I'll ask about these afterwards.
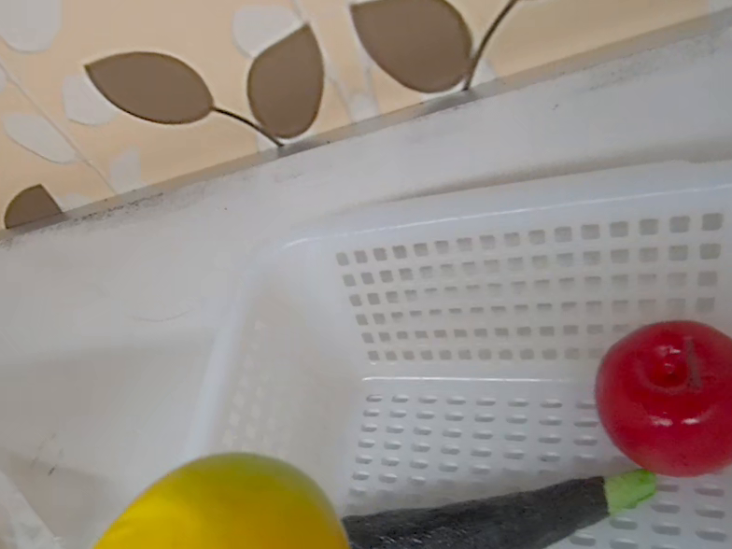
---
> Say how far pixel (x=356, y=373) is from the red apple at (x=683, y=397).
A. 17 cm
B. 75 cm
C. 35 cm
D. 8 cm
A
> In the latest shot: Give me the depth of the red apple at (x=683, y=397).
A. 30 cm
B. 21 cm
A
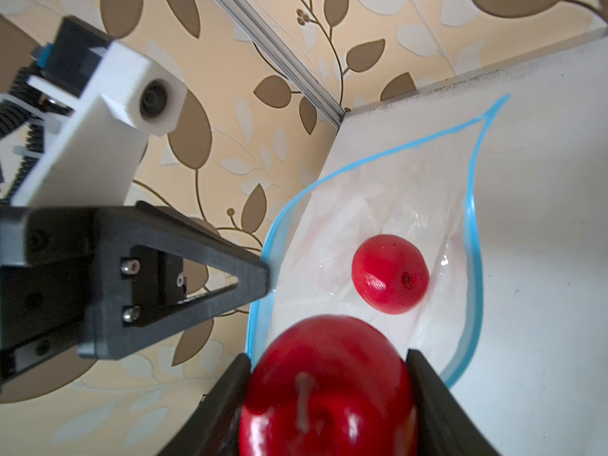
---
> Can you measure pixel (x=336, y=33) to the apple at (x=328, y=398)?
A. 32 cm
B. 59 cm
B
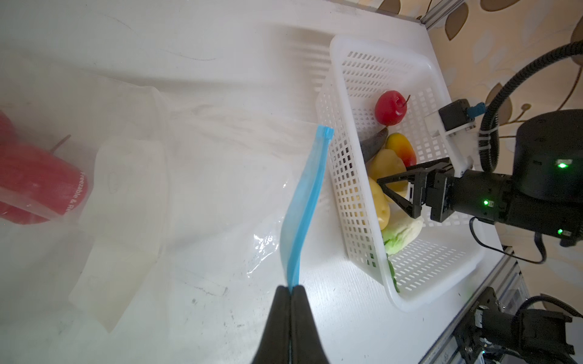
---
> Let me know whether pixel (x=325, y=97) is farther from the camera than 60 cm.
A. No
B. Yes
A
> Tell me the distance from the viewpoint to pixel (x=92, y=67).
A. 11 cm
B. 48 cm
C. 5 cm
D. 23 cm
D
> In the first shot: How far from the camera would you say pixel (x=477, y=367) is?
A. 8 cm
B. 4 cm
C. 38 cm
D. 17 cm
C
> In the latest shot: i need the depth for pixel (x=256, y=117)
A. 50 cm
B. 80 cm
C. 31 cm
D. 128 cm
C
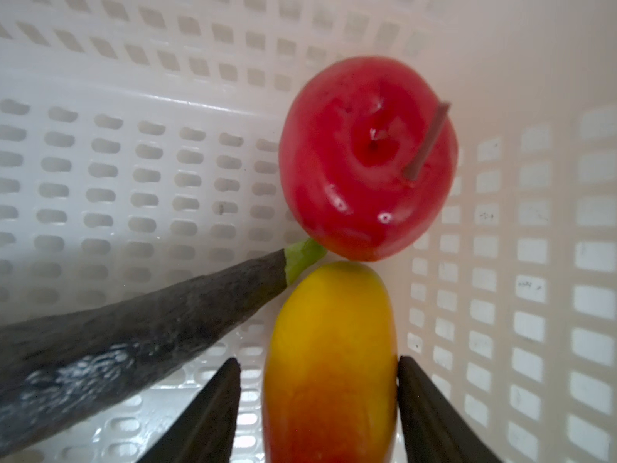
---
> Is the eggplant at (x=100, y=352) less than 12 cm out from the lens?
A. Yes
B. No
A
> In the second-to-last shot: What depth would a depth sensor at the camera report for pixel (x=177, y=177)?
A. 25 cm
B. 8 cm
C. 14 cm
A
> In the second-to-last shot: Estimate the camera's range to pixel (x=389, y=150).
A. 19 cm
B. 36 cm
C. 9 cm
B
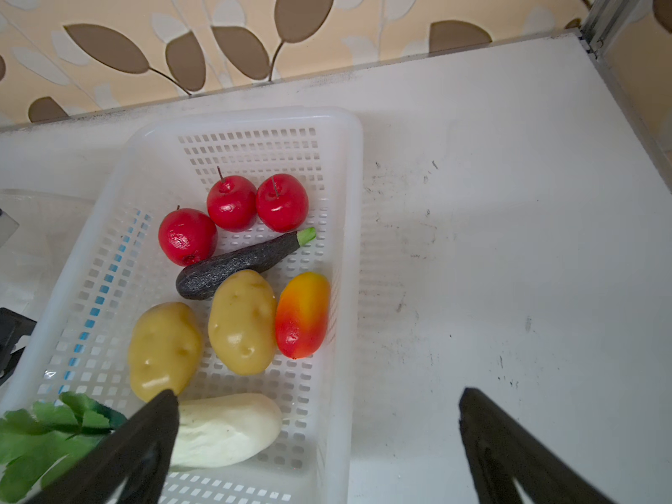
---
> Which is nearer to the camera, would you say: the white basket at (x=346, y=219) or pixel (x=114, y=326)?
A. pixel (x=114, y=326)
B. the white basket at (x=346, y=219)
B
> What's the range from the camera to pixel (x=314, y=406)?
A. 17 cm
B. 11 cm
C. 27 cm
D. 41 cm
C
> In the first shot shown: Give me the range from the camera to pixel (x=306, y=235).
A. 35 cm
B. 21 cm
A
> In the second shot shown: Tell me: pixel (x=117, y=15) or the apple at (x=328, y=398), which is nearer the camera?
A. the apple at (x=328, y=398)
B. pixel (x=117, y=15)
A
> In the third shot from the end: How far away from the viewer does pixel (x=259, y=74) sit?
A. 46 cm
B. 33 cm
B
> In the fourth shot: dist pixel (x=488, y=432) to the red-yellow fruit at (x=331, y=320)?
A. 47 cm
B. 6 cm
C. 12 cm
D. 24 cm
B
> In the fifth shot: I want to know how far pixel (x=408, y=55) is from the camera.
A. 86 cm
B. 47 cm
B
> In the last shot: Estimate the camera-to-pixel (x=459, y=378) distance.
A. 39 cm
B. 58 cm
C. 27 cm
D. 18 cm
C
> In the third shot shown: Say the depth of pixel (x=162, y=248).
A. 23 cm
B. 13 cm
A
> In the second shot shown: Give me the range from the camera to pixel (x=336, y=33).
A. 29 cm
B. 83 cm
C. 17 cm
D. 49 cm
D
